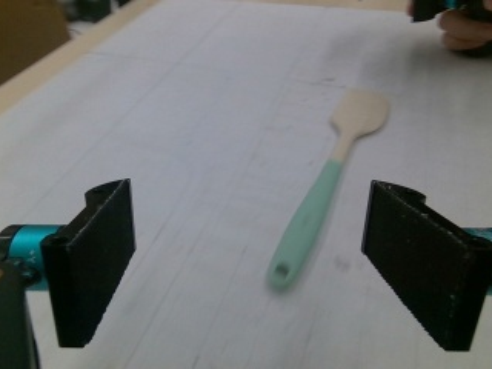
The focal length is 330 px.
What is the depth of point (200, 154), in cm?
26.8
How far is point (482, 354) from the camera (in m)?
0.15
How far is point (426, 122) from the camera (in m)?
0.28
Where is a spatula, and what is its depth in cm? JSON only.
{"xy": [360, 114], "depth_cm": 29.3}
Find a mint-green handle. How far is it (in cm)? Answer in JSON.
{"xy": [302, 232], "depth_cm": 20.6}
